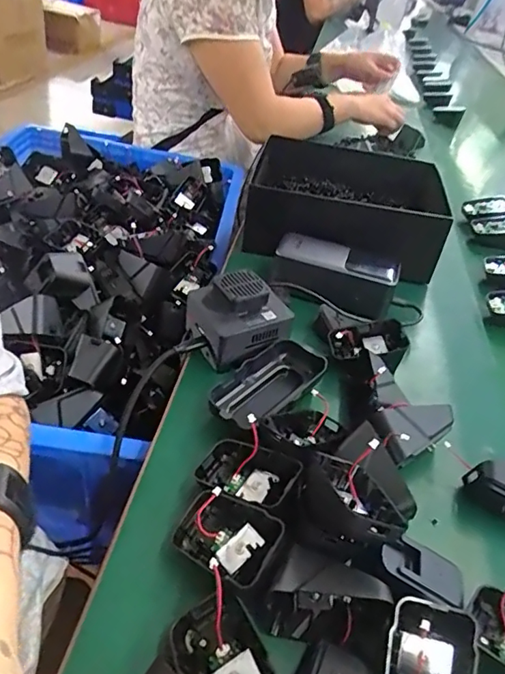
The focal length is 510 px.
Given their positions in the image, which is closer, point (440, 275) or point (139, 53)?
point (440, 275)

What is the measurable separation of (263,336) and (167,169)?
0.521 meters

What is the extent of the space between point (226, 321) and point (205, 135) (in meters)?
0.683

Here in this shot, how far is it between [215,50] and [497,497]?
0.939 meters

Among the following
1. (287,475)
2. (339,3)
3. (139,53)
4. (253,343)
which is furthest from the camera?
(339,3)

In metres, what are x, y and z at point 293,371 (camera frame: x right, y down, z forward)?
(0.037, 0.032, 0.459)

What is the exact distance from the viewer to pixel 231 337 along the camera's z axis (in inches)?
17.04

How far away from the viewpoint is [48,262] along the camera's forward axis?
1.634ft

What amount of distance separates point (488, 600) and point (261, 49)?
2.952 ft

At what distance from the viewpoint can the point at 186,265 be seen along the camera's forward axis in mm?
595

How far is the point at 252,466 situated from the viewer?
0.361 meters

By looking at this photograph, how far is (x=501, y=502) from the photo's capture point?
14.36 inches

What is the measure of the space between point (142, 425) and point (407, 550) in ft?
0.930

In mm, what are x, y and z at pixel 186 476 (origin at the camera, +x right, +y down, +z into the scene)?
(-49, 104, 376)

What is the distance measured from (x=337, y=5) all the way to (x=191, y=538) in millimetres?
2616

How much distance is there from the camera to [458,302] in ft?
1.985

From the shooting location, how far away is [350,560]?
0.968ft

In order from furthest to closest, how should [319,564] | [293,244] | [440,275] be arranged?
[440,275], [293,244], [319,564]

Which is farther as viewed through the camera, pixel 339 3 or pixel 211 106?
pixel 339 3

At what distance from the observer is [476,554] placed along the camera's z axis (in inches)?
14.21

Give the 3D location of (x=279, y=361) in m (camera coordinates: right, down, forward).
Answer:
(0.025, 0.023, 0.463)

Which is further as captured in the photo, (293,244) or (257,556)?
(293,244)

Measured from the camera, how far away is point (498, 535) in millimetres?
368
